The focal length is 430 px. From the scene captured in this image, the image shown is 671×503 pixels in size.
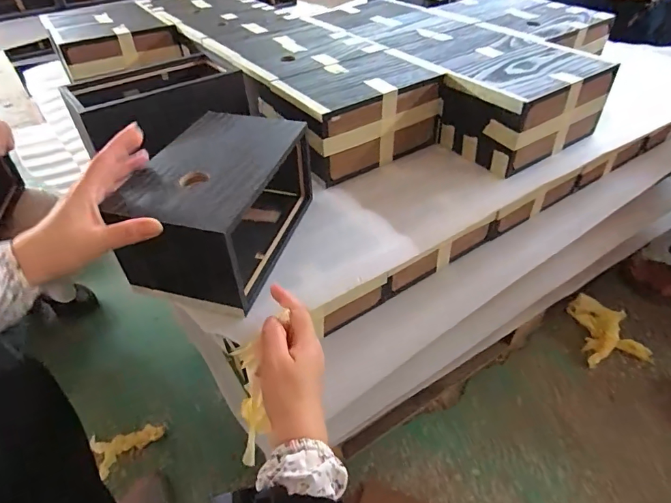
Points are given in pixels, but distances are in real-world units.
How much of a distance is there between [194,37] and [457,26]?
1.593 feet

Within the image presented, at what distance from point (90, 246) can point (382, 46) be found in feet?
1.850

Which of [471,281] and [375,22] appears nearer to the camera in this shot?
[471,281]

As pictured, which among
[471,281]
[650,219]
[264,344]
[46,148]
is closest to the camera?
[264,344]

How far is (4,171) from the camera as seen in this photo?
0.775 meters

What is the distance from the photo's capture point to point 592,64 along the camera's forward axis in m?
0.623

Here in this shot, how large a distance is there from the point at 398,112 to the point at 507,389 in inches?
24.76

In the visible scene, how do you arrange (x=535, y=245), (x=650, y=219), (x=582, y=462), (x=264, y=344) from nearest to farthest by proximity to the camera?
(x=264, y=344) → (x=535, y=245) → (x=582, y=462) → (x=650, y=219)

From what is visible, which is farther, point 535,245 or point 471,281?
point 535,245

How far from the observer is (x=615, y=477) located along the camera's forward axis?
0.721 m

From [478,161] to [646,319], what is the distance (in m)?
0.717

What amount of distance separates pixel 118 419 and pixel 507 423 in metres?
0.776

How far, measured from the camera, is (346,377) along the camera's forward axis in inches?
20.47

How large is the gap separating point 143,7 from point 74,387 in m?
0.865

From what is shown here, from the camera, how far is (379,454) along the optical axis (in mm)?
825

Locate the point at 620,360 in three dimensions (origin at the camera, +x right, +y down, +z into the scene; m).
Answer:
(0.634, 0.242, 0.955)

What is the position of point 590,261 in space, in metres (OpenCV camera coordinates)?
(0.474, 0.018, 0.798)

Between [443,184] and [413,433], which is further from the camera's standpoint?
[413,433]

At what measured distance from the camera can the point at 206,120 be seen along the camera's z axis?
52.1 cm

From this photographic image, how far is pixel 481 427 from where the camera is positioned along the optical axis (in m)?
0.865

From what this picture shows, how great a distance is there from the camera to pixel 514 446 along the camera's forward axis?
2.652ft

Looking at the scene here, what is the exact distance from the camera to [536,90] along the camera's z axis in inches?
22.39

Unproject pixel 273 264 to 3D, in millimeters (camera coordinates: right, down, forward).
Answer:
(-70, 15, 482)
